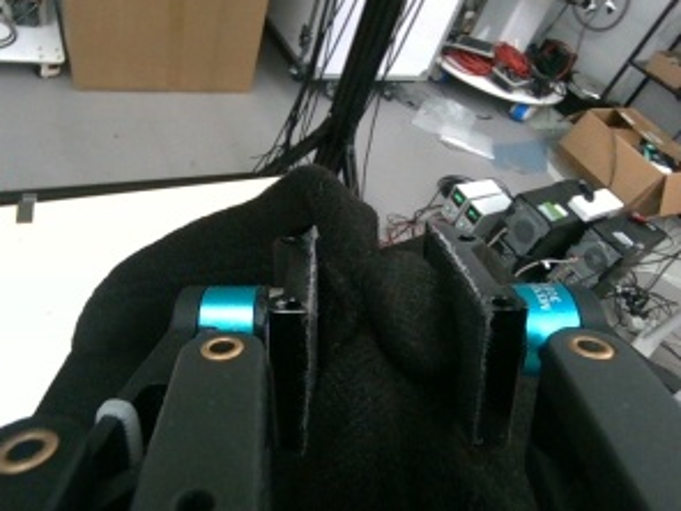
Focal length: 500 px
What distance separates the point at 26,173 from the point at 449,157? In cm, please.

approx 179.3 cm

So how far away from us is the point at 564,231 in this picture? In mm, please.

Estimated at 1709 mm.

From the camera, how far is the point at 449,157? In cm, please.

Looks like 245.2 cm.

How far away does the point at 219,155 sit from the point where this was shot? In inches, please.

It's about 75.0 in away.

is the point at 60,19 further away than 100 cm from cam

yes

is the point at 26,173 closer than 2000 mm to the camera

yes

